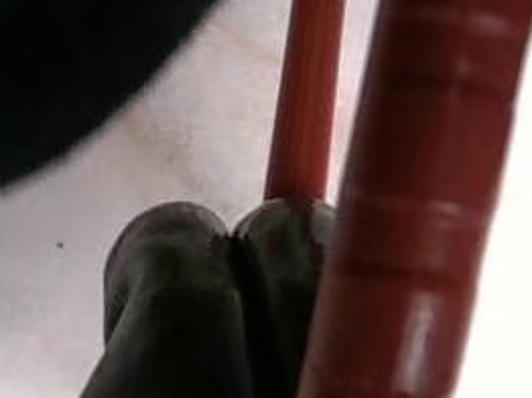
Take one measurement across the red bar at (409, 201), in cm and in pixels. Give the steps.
Real size: about 1.1 cm
Endpoints: (339, 187), (492, 219)
Apparent size = sqrt((492 - 339)^2 + (219 - 187)^2) = 156 px
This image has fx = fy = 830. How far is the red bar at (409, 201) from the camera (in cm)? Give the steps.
Distance = focal length * real size / apparent size = 830 * 1.1 / 156 = 5.9 cm
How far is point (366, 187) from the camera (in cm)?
5.7
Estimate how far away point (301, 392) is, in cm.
5.9
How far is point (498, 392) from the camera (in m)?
0.59
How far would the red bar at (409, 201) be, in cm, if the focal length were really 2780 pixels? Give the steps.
Distance = focal length * real size / apparent size = 2780 * 1.1 / 156 = 19.6 cm
